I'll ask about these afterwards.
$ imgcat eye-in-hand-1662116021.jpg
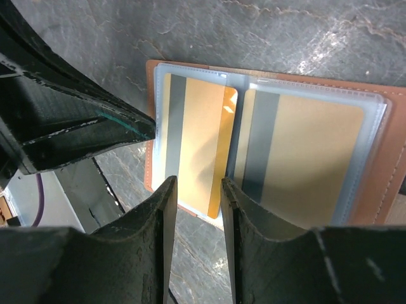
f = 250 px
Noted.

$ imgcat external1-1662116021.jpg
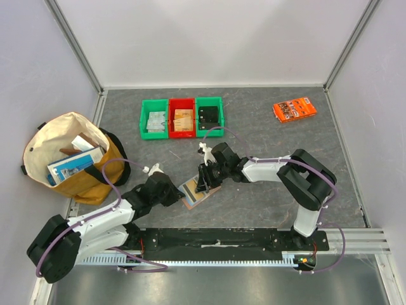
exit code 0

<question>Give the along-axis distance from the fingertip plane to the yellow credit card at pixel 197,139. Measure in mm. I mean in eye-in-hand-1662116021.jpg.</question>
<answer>26 millimetres</answer>
